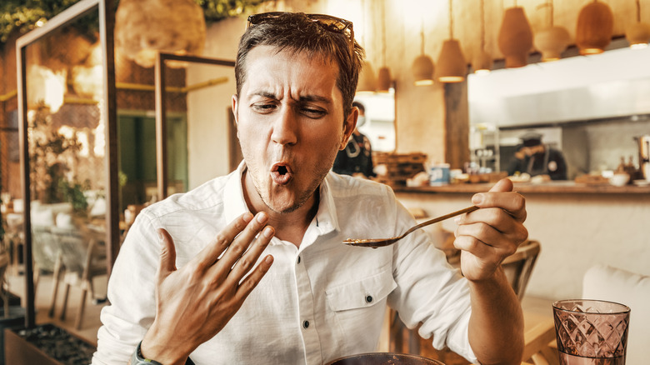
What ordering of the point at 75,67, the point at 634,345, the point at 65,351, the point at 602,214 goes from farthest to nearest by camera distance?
the point at 75,67 → the point at 602,214 → the point at 65,351 → the point at 634,345

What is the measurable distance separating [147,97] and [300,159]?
313 inches

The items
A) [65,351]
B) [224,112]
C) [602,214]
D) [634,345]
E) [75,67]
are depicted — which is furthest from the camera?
[224,112]

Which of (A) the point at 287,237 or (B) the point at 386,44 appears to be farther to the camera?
(B) the point at 386,44

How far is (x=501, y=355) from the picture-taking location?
3.72ft

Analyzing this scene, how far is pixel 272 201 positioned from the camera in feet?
3.72

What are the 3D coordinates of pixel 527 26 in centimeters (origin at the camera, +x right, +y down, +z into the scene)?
(163, -126, 422)

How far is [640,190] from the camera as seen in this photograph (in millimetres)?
3920

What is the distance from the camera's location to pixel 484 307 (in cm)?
109

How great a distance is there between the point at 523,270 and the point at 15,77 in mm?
8501

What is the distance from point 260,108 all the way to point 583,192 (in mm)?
3872

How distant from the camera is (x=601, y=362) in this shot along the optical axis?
31.4 inches

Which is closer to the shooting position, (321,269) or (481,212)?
(481,212)

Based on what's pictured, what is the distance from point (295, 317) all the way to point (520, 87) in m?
6.30

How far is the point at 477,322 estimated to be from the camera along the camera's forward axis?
1126mm

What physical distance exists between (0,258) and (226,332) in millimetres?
3128

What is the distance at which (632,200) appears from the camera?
4.10 m

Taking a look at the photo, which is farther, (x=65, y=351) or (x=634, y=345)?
(x=65, y=351)

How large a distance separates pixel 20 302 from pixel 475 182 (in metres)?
4.19

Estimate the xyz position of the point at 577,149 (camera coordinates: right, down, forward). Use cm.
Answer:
(306, -40, 635)

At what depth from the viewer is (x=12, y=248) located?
7094 mm

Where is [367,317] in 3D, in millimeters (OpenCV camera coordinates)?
(109, 343, 1326)

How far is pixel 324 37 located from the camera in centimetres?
119
